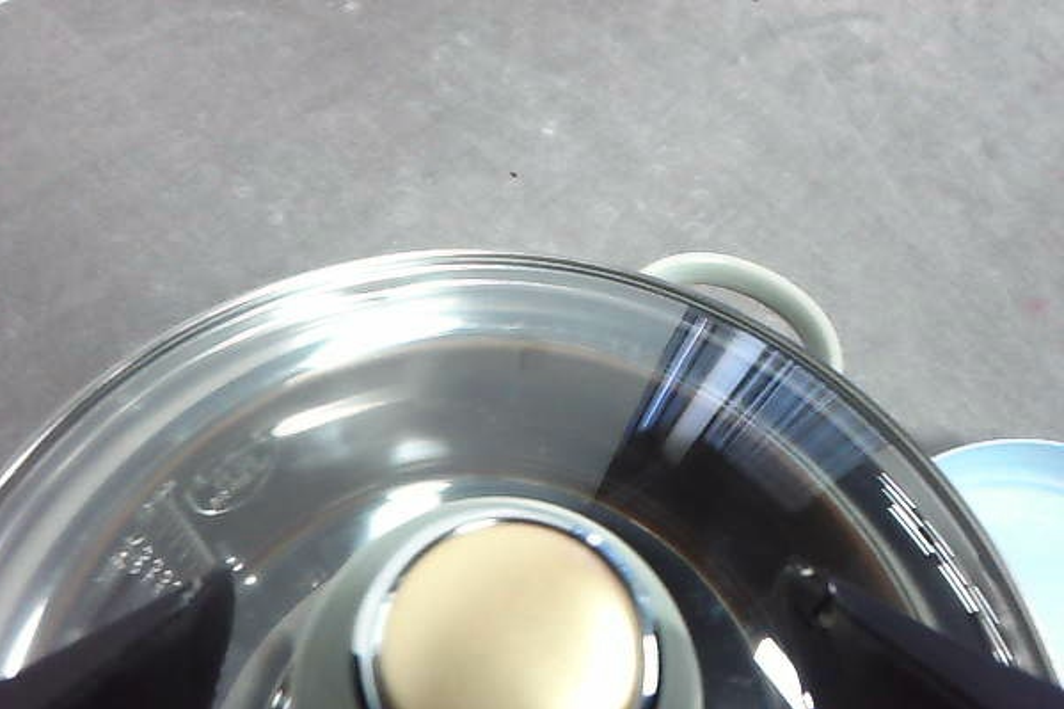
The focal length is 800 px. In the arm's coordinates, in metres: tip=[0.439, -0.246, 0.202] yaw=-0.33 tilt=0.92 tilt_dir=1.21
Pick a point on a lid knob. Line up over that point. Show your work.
Lid knob: pixel (508, 656)
Spot straight below the gripper: (508, 590)
Gap right in the image ≈ 0.000 m
Gap up in the image ≈ -0.013 m
Image right, in the arm's axes = (cos(yaw), sin(yaw)) = (cos(-0.33), sin(-0.33)) = (0.946, -0.324)
Image up, in the arm's axes = (-sin(yaw), cos(yaw)) = (0.324, 0.946)
Move = gap right × image right + gap up × image up = 0.000 × (0.946, -0.324) + (-0.013) × (0.324, 0.946) = (-0.004, -0.012) m
Target = tip + move = (0.439, -0.246) + (-0.004, -0.012) = (0.435, -0.258) m
Length of the move = √((-0.004)² + (-0.012)²) = 0.013 m
Lined up to begin with (within 0.02 m)? 0.013 < 0.02, so yes
